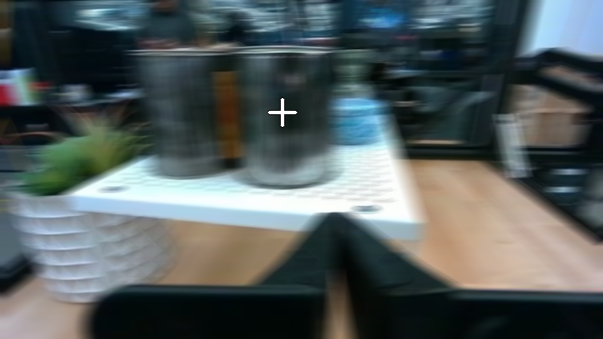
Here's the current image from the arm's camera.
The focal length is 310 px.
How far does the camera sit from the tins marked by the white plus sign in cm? 19.1 cm
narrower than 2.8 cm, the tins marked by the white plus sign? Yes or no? no
